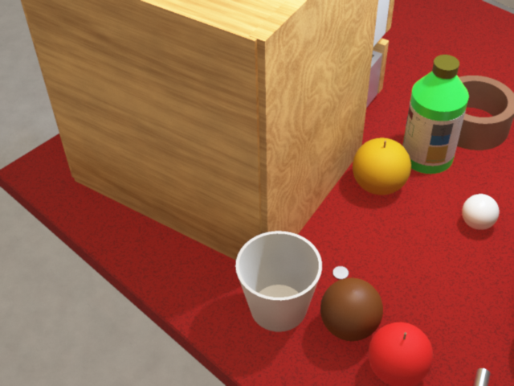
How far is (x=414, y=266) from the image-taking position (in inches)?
34.21

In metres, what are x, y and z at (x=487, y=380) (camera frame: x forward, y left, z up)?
(0.754, -0.235, -0.191)

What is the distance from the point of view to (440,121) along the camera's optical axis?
90.3 centimetres

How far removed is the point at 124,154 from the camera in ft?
2.832

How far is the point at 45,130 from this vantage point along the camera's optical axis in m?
2.393

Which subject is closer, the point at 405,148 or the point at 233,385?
the point at 233,385

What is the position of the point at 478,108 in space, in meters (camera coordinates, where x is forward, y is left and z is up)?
(1.055, -0.315, 0.121)

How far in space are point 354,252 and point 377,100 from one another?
0.926 ft

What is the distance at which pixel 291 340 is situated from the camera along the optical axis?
80.5cm

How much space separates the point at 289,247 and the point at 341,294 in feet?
0.273

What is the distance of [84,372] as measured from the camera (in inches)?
70.76

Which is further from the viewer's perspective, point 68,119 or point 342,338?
point 68,119

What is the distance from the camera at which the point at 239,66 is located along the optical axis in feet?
2.159

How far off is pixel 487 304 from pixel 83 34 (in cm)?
52.6

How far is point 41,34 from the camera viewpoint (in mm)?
797

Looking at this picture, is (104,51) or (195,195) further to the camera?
(195,195)

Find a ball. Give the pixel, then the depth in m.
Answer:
(480, 211), 0.875 m

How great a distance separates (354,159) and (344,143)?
0.023 m
